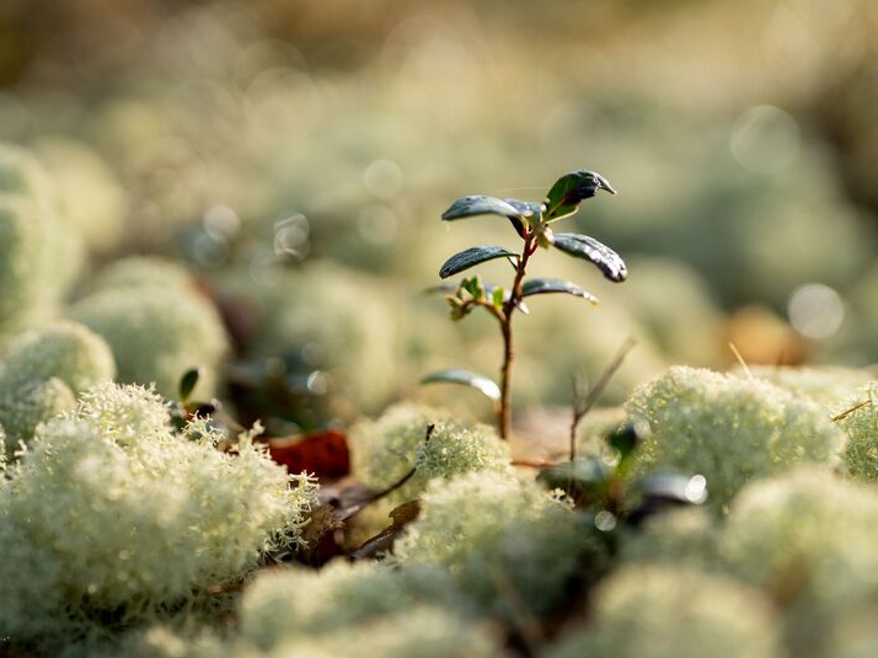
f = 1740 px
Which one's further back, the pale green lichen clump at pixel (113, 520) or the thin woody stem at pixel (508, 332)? The thin woody stem
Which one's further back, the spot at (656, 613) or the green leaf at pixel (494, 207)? The green leaf at pixel (494, 207)
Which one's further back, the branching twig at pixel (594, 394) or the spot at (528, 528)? The branching twig at pixel (594, 394)
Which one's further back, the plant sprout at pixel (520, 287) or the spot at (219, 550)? The plant sprout at pixel (520, 287)
